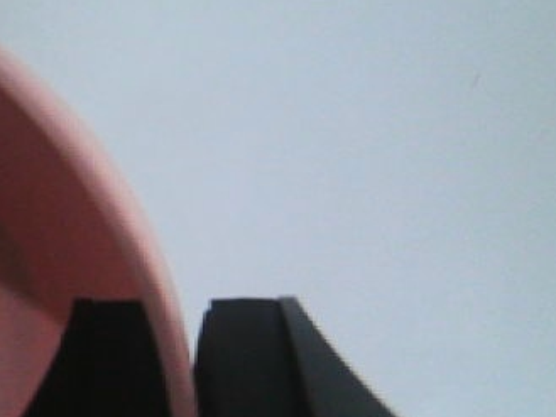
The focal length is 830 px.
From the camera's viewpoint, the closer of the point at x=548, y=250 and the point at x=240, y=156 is the point at x=240, y=156.
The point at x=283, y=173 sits 39.5 cm from the camera.
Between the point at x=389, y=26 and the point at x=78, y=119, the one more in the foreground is the point at x=78, y=119.
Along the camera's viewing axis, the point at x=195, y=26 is 37.4 cm out.
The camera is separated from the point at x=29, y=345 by 16.6 cm.
